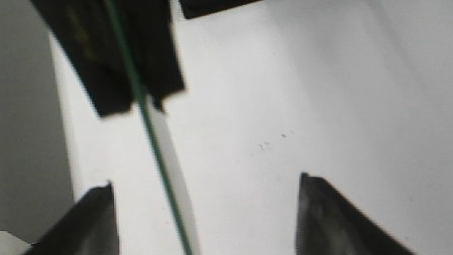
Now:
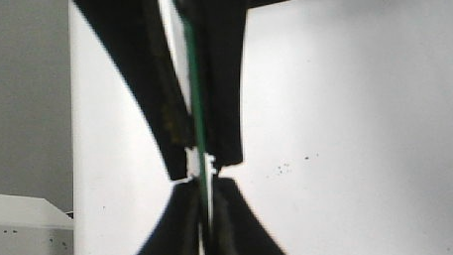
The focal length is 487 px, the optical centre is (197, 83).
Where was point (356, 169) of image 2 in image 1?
[324, 139]
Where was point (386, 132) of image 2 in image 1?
[345, 106]
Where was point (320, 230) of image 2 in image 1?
hidden
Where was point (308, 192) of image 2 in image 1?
[286, 163]
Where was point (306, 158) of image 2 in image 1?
[283, 135]
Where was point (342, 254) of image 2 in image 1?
hidden
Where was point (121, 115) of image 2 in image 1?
hidden
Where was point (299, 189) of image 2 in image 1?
[278, 160]
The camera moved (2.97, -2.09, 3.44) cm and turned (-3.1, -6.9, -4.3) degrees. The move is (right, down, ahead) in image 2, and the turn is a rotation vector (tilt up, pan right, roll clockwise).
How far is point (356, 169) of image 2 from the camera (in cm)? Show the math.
Match in image 1: (324, 139)
Lens distortion: small
Without the rotation = (324, 139) rotated by (3.1, 6.9, 4.3) degrees = (384, 126)
Parallax in y = 126 - 169 = -43 px
Pixels from centre = 126 - 83 = 43 px
Depth = (focal length · move down - pixels from centre · move ahead) / parallax = (487 · (-2.09) - 43 · 3.44) / (-43) = (-1017.83 - 147.92) / (-43) = -1165.75 / (-43) = 27.1 cm
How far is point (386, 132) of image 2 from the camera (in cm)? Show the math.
Match in image 1: (345, 106)
Lens distortion: small
Without the rotation = (345, 106) rotated by (3.1, 6.9, 4.3) degrees = (410, 94)
Parallax in y = 94 - 132 = -38 px
Pixels from centre = 94 - 83 = 11 px
Depth = (focal length · move down - pixels from centre · move ahead) / parallax = (487 · (-2.09) - 11 · 3.44) / (-38) = (-1017.83 - 37.84) / (-38) = -1055.67 / (-38) = 27.8 cm
